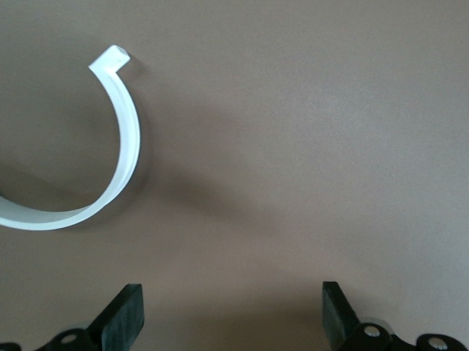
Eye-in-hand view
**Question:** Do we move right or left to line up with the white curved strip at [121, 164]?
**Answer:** left

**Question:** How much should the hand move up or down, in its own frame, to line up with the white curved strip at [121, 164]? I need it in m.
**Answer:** 0.063 meters up

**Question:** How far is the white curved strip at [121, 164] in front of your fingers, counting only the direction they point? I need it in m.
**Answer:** about 0.091 meters

